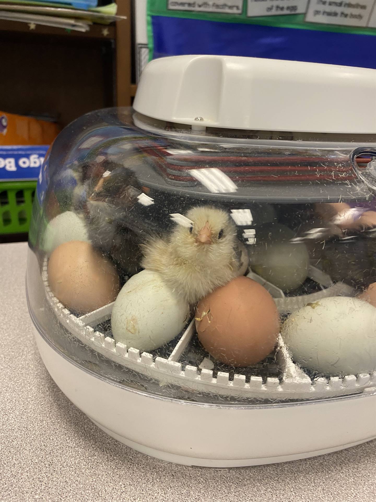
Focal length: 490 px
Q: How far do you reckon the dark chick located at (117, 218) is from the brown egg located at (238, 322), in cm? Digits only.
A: 10
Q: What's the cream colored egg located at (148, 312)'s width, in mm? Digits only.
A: 42
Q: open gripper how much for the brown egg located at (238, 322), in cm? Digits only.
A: 5
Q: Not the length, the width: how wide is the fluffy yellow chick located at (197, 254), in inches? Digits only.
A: 2
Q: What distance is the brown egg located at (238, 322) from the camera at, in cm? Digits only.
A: 28
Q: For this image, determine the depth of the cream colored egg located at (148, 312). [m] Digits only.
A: 0.28
